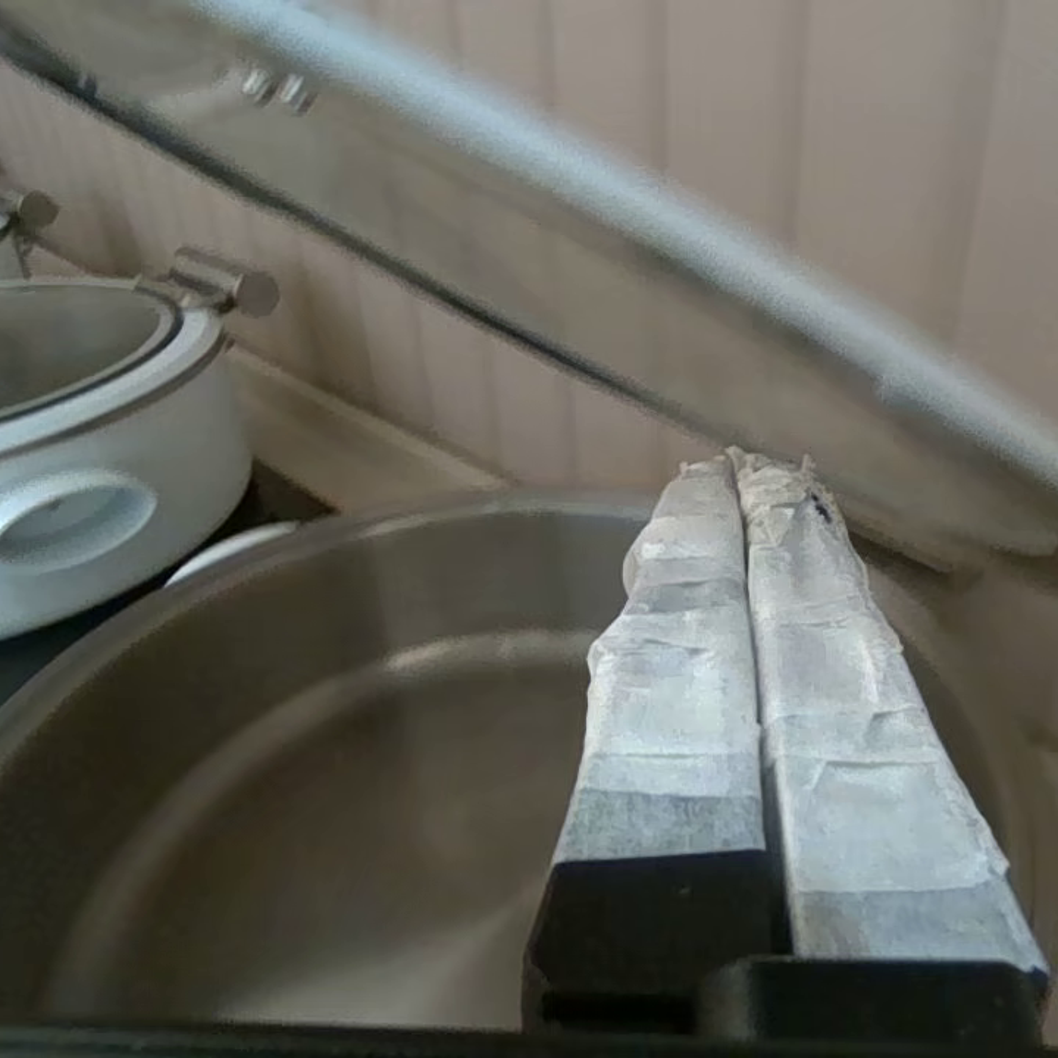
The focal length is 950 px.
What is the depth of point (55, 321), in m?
0.619
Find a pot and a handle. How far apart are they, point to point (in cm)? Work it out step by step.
Pot: pixel (229, 835), depth ~ 34.9 cm
Handle: pixel (60, 519), depth ~ 46.7 cm
Difference in the image plane ~ 18.3 cm
Depth difference = 46.7 - 34.9 = 11.8 cm
Total distance = sqrt(difference in the image plane**2 + depth difference**2) = sqrt(18.3**2 + 11.8**2) = 21.8 cm
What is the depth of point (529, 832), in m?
0.362
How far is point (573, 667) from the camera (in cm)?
42.1
